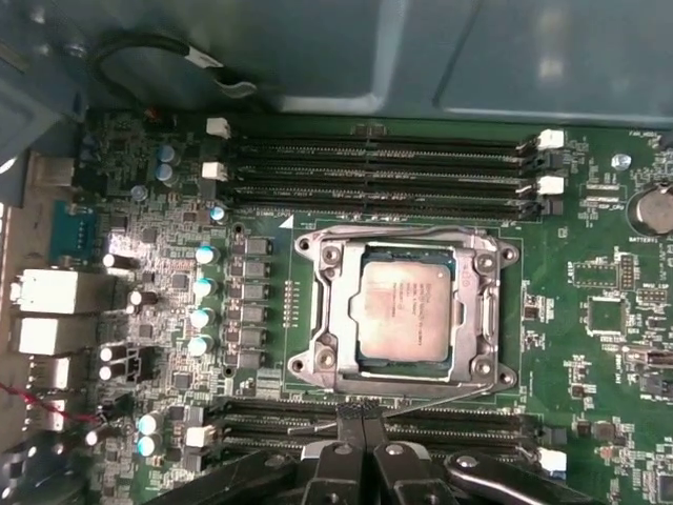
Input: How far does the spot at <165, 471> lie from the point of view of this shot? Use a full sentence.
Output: The spot at <165, 471> has a depth from the camera of 0.190 meters.
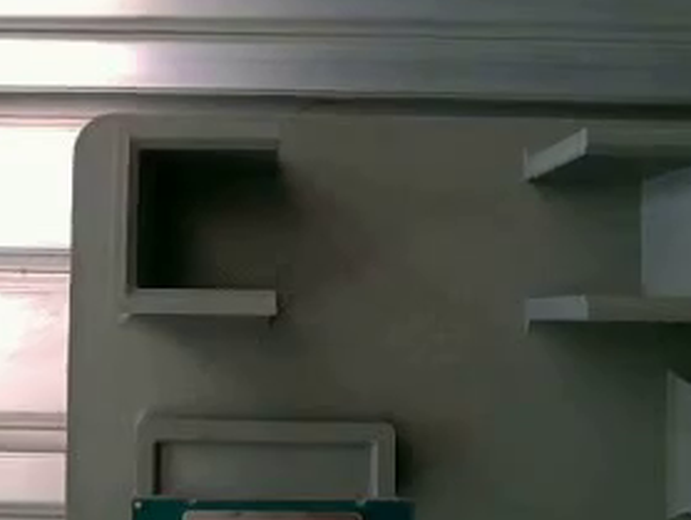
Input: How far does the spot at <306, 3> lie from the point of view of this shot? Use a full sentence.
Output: The spot at <306, 3> has a depth from the camera of 0.245 meters.
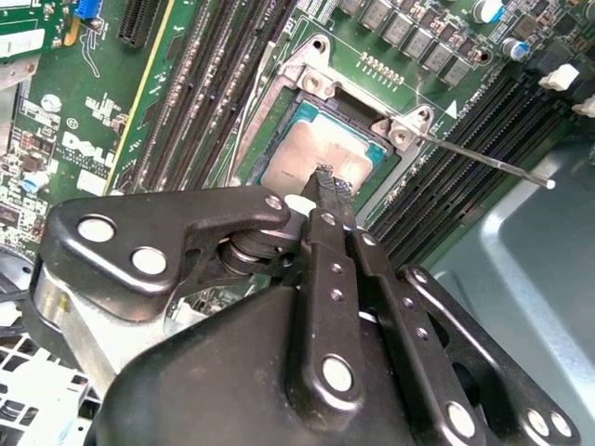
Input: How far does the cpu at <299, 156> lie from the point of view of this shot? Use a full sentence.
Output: The cpu at <299, 156> has a depth from the camera of 0.170 meters.
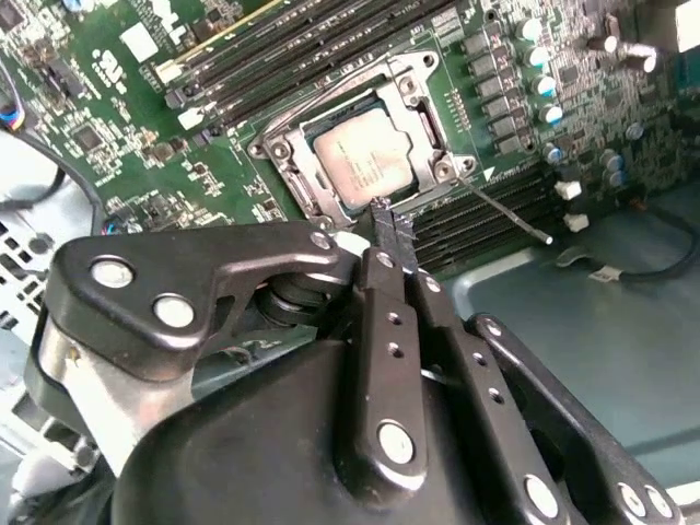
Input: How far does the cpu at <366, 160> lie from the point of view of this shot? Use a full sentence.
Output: The cpu at <366, 160> has a depth from the camera of 0.217 meters.
